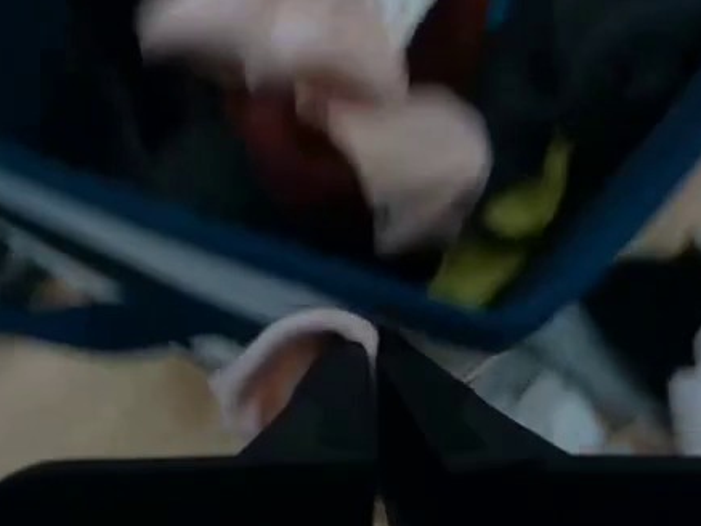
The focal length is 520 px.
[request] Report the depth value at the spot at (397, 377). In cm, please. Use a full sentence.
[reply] The range from the camera to the spot at (397, 377) is 8.2 cm.
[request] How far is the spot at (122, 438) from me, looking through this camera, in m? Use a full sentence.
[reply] The estimated depth of the spot at (122, 438) from the camera is 0.344 m.
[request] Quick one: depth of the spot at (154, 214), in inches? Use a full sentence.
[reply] The z-distance from the camera to the spot at (154, 214) is 4.4 in.
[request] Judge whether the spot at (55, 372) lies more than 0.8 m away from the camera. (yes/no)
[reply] no
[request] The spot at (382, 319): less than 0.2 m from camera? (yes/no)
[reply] yes
